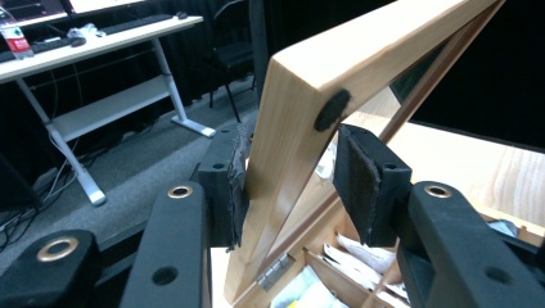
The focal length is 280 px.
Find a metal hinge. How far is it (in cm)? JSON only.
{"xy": [275, 272], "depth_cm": 24.6}
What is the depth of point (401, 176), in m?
0.08
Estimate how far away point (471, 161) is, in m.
0.43
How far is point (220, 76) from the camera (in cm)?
245.1
